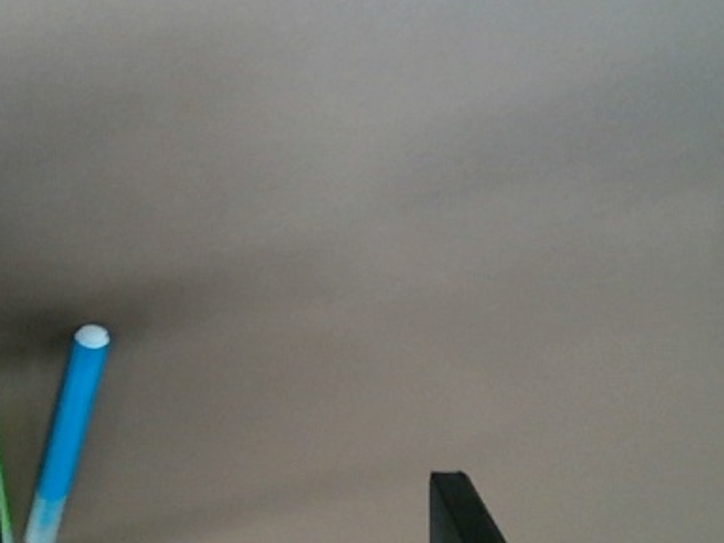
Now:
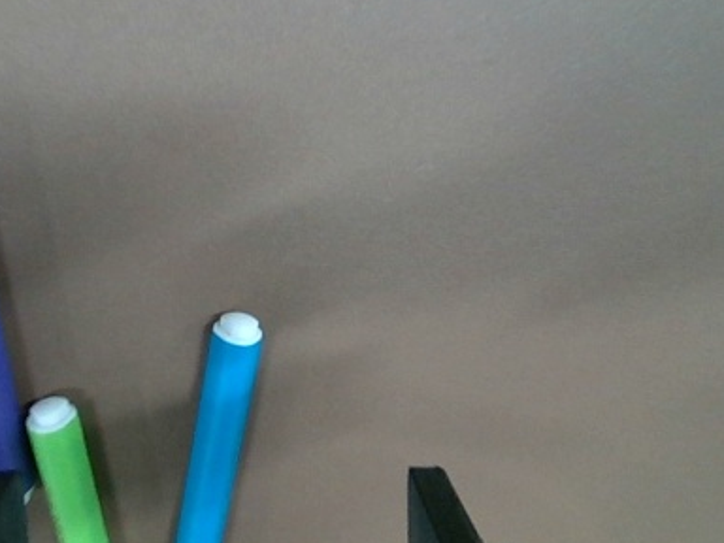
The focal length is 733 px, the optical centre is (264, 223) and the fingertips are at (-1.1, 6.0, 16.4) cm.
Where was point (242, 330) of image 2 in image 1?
[94, 338]
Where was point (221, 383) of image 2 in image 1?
[75, 380]
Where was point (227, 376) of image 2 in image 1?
[80, 376]
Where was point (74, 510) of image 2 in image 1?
out of view
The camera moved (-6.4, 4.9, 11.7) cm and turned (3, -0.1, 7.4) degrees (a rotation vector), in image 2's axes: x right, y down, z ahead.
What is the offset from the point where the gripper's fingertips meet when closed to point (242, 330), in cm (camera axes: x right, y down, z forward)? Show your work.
Match in image 1: (94, 338)
Lens distortion: small
Without the rotation = (94, 338) rotated by (-3, 0.1, -7.4) degrees = (112, 399)
Shift in x = 112 - 242 = -130 px
Pixels from centre = 112 - 264 = -152 px
Depth = (focal length * move right - pixels from centre * move ahead) / shift = (733 * (-6.4) - (-152) * 11.7) / (-130) = (-4691.2 - (-1778.4)) / (-130) = -2912.8 / (-130) = 22.4 cm
Right of the camera = (x - centre x) * depth / focal length = (242 - 264) * 22.4 / 733 = -0.7 cm
Down from the camera = (y - centre y) * depth / focal length = (330 - 223) * 22.4 / 733 = 3.3 cm
From the fingertips = (right, down, depth) - fingertips = (-0.7, 3.3, 22.4) - (-1.1, 6.0, 16.4) = (0.4, -2.7, 6.0) cm
If I closed now, would that point be between the fingertips? no
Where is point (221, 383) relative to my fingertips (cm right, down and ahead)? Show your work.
Match in image 1: (75, 380)
Lens distortion: small
Without the rotation = (75, 380) rotated by (-3, 0.1, -7.4) degrees = (98, 444)
Shift in x = 98 - 221 = -123 px
Pixels from centre = 98 - 264 = -166 px
Depth = (focal length * move right - pixels from centre * move ahead) / shift = (733 * (-6.4) - (-166) * 11.7) / (-123) = (-4691.2 - (-1942.2)) / (-123) = -2749 / (-123) = 22.3 cm
Right of the camera = (x - centre x) * depth / focal length = (221 - 264) * 22.3 / 733 = -1.3 cm
Down from the camera = (y - centre y) * depth / focal length = (383 - 223) * 22.3 / 733 = 4.9 cm
From the fingertips = (right, down, depth) - fingertips = (-1.3, 4.9, 22.3) - (-1.1, 6.0, 16.4) = (-0.2, -1.1, 5.9) cm
If I closed now, would that point be between the fingertips? no
